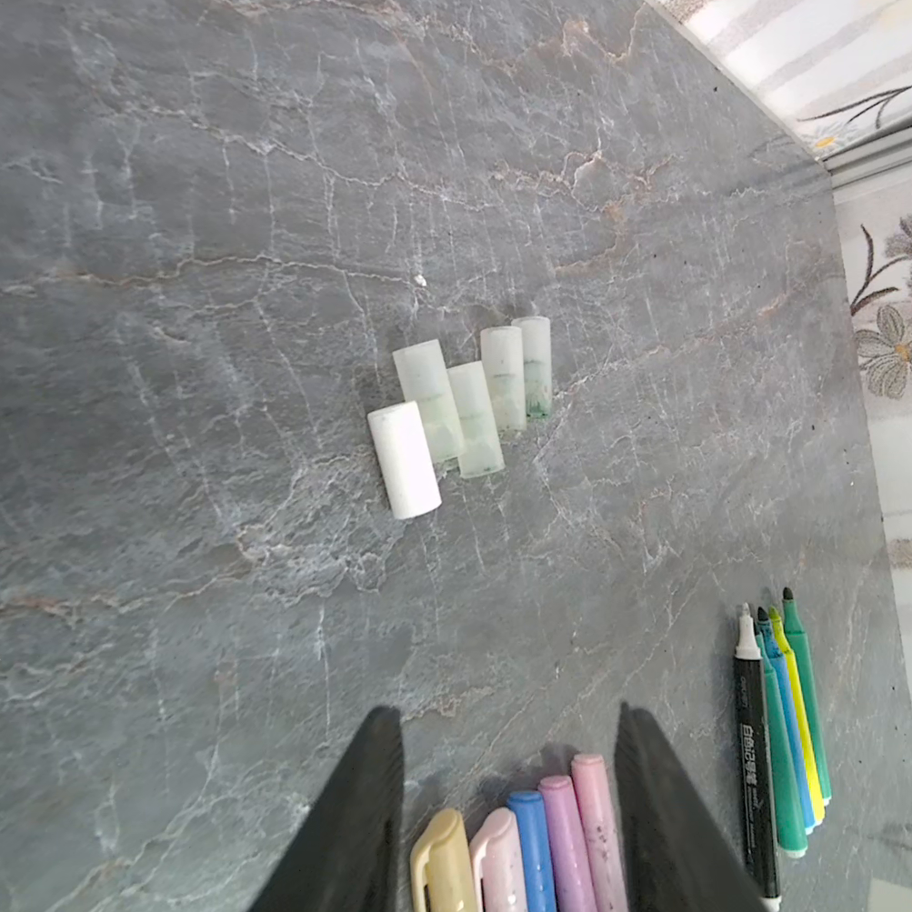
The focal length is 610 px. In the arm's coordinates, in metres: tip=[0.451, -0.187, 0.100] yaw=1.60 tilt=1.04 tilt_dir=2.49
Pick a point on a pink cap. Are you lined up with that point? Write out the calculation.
Pink cap: at (576, 901)
Going straight down, the gripper lands at: (249, 675)
Gap right in the image ≈ 0.120 m
Gap up in the image ≈ -0.081 m
Image right, in the arm's axes = (cos(yaw), sin(yaw)) = (cos(1.60), sin(1.60)) = (-0.029, 1.000)
Image up, in the arm's axes = (-sin(yaw), cos(yaw)) = (-1.000, -0.029)
Move = gap right * image right + gap up * image up = 0.120 * (-0.029, 1.000) + (-0.081) * (-1.000, -0.029) = (0.078, 0.122) m
Goal = tip + move = (0.451, -0.187) + (0.078, 0.122) = (0.529, -0.065) m
Length of the move = sqrt(0.078^2 + 0.122^2) = 0.145 m
Lined up (within 0.02 m)? 0.145 >= 0.02, so no
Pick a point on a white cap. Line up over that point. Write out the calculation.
White cap: at (400, 443)
Going straight down, the gripper lands at: (249, 675)
Gap right in the image ≈ 0.033 m
Gap up in the image ≈ 0.056 m
Image right, in the arm's axes = (cos(yaw), sin(yaw)) = (cos(1.60), sin(1.60)) = (-0.029, 1.000)
Image up, in the arm's axes = (-sin(yaw), cos(yaw)) = (-1.000, -0.029)
Move = gap right * image right + gap up * image up = 0.033 * (-0.029, 1.000) + 0.056 * (-1.000, -0.029) = (-0.057, 0.031) m
Goal = tip + move = (0.451, -0.187) + (-0.057, 0.031) = (0.394, -0.156) m
Length of the move = sqrt((-0.057)^2 + 0.031^2) = 0.065 m
Lined up to begin with (within 0.02 m)? 0.065 >= 0.02, so no
